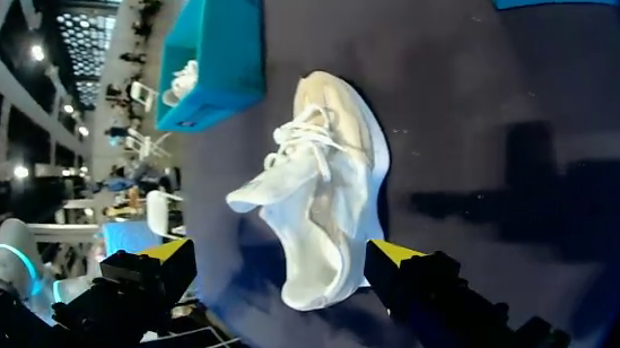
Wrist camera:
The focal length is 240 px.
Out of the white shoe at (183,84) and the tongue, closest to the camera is the tongue.
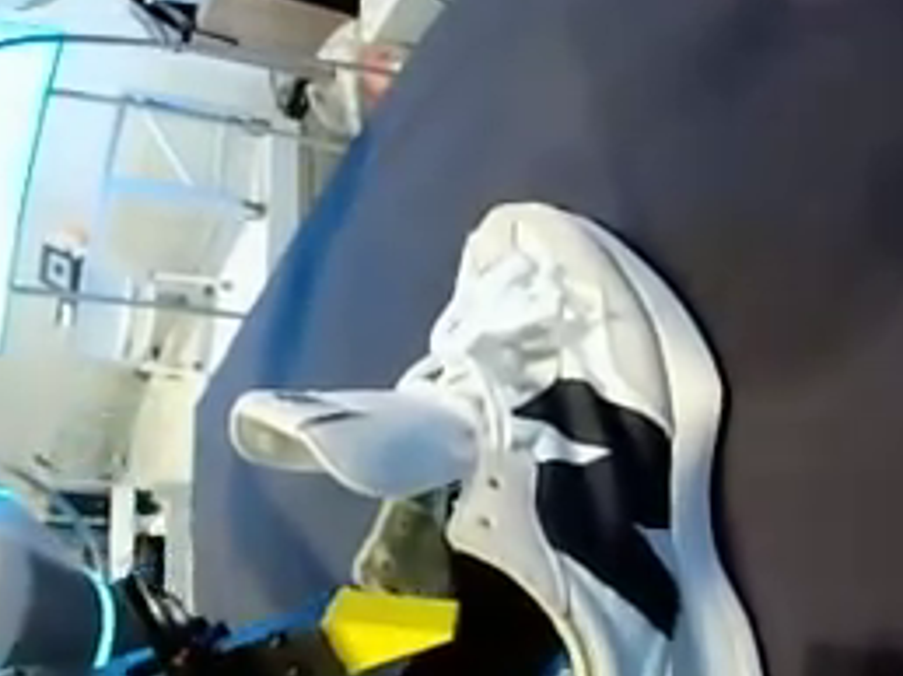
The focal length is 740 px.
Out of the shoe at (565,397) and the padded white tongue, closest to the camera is the padded white tongue.
